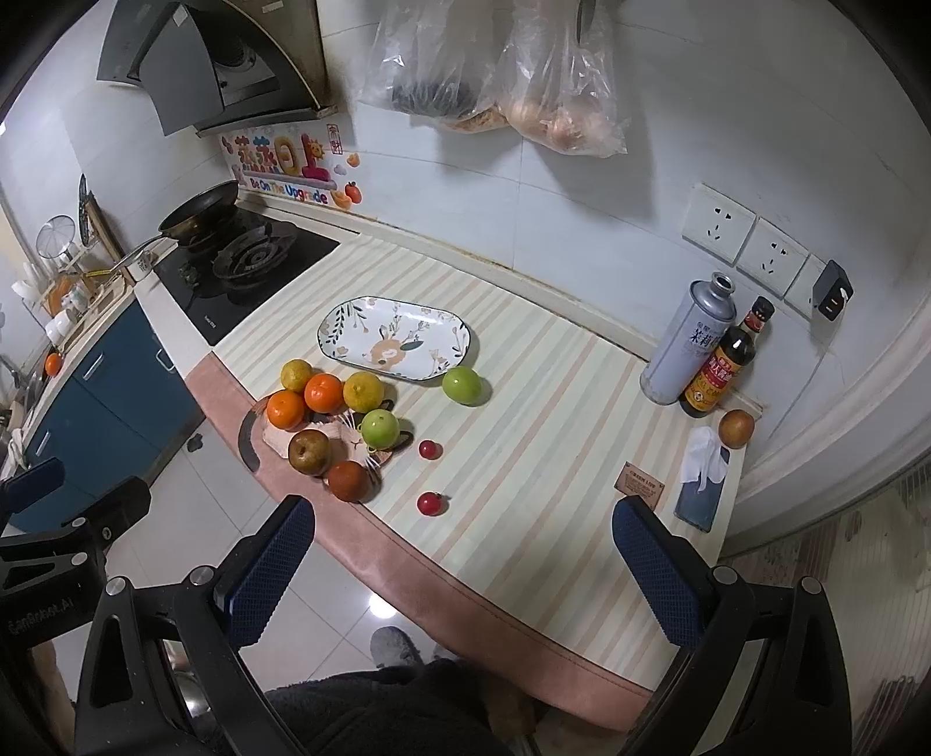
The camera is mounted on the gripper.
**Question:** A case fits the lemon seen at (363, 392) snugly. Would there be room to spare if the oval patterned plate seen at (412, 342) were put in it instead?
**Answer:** no

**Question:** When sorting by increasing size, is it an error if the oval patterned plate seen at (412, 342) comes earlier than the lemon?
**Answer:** yes

